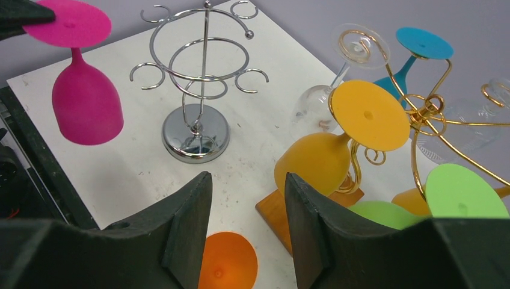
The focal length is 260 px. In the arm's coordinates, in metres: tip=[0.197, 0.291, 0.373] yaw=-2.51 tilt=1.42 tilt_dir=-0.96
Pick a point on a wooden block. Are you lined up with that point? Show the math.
Wooden block: pixel (270, 207)
Going straight down, the gripper lands at: (221, 248)
Error right in the image ≈ 0.095 m
Error up in the image ≈ 0.096 m
Image right, in the arm's axes = (cos(yaw), sin(yaw)) = (cos(-2.51), sin(-2.51)) = (-0.807, -0.590)
Image up, in the arm's axes = (-sin(yaw), cos(yaw)) = (0.590, -0.807)
Move = error right * image right + error up * image up = 0.095 * (-0.807, -0.590) + 0.096 * (0.590, -0.807) = (-0.020, -0.134) m
New position = tip + move = (0.197, 0.291) + (-0.020, -0.134) = (0.177, 0.157) m
Length of the move = sqrt((-0.020)^2 + (-0.134)^2) = 0.135 m
Lined up (within 0.02 m)? 0.135 >= 0.02, so no
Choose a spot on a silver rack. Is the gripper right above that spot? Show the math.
Silver rack: pixel (197, 138)
Going straight down, the gripper lands at: (221, 248)
Error right in the image ≈ -0.060 m
Error up in the image ≈ 0.237 m
Image right, in the arm's axes = (cos(yaw), sin(yaw)) = (cos(-2.51), sin(-2.51)) = (-0.807, -0.590)
Image up, in the arm's axes = (-sin(yaw), cos(yaw)) = (0.590, -0.807)
Move = error right * image right + error up * image up = -0.060 * (-0.807, -0.590) + 0.237 * (0.590, -0.807) = (0.188, -0.156) m
New position = tip + move = (0.197, 0.291) + (0.188, -0.156) = (0.385, 0.135) m
Length of the move = sqrt(0.188^2 + (-0.156)^2) = 0.244 m
Lined up (within 0.02 m)? 0.244 >= 0.02, so no
